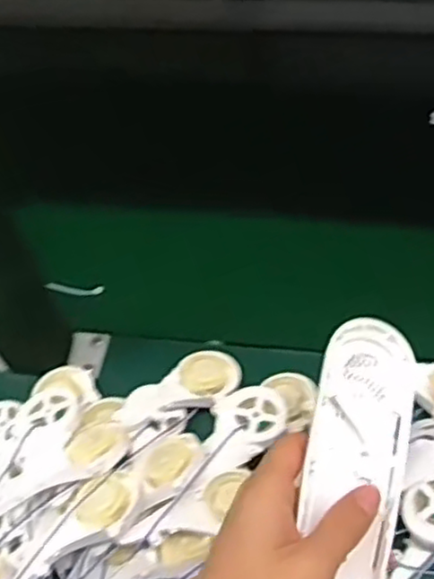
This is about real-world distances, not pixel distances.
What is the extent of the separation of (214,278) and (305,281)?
8.2 centimetres

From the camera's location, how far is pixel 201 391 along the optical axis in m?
0.497

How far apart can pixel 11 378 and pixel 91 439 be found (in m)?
0.112

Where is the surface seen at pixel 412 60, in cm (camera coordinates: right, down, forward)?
(21.3, -24.4, 76.7)

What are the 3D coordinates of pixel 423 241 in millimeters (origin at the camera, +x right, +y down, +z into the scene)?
(180, -41, 597)

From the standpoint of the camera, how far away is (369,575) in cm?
32.6

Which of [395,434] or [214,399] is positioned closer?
[395,434]

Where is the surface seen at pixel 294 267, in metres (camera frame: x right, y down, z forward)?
(0.071, -0.019, 0.626)

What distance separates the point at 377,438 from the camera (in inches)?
13.99

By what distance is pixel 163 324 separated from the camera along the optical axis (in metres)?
0.611

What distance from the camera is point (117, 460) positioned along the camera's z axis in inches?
17.14

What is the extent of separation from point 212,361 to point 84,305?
141 mm

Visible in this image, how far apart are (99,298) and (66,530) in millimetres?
226

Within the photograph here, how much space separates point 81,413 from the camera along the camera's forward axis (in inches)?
18.88

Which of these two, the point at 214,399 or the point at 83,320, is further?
the point at 83,320

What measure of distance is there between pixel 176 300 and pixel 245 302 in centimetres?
6.3

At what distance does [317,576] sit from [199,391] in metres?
0.217

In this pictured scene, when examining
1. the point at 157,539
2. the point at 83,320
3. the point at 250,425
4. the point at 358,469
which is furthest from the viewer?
the point at 83,320

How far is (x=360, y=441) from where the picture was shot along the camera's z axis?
35.7 cm

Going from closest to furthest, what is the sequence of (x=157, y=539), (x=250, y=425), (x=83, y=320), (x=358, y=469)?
(x=358, y=469) < (x=157, y=539) < (x=250, y=425) < (x=83, y=320)

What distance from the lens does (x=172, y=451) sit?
446 mm

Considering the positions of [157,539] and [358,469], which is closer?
[358,469]

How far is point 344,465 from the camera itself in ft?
1.153
